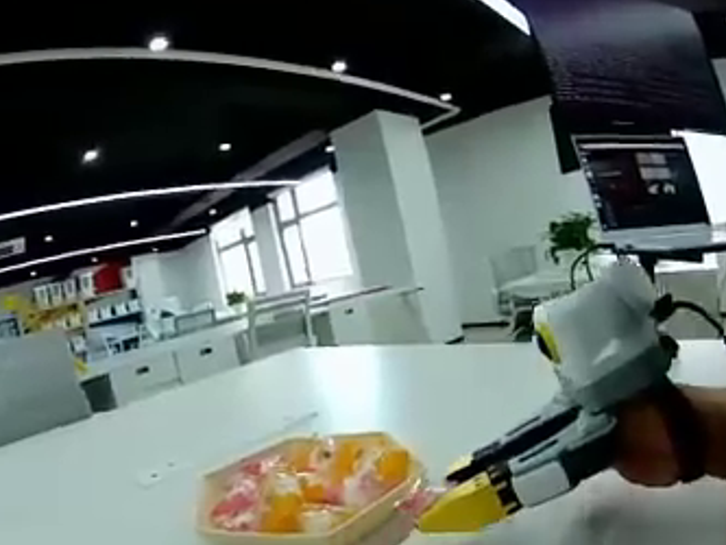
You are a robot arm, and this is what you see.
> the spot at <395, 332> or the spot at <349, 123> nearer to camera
the spot at <395, 332>
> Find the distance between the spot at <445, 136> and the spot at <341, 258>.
around 202 cm
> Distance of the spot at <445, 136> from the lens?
around 555 cm
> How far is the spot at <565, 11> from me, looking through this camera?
around 82 cm
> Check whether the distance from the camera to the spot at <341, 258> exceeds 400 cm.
yes
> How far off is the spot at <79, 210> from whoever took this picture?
around 506 cm
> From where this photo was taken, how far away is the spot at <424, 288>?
around 439 cm
